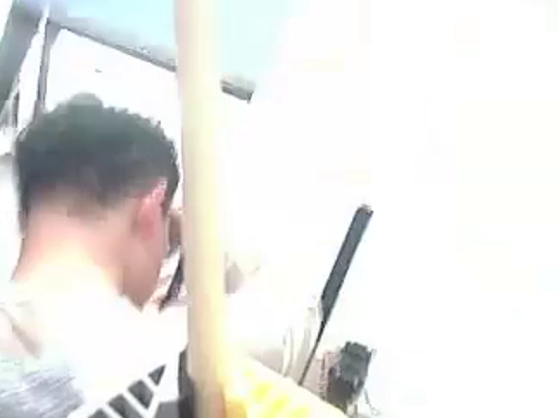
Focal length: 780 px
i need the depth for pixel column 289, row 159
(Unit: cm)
190.3 cm.
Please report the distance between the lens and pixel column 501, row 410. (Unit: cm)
170.3 cm.
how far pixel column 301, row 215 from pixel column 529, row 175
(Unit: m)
0.518 m.
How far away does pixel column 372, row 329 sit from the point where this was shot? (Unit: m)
1.803 m.
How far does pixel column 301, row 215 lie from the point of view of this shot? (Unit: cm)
188.4 cm.
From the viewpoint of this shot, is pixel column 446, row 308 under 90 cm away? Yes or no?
No.
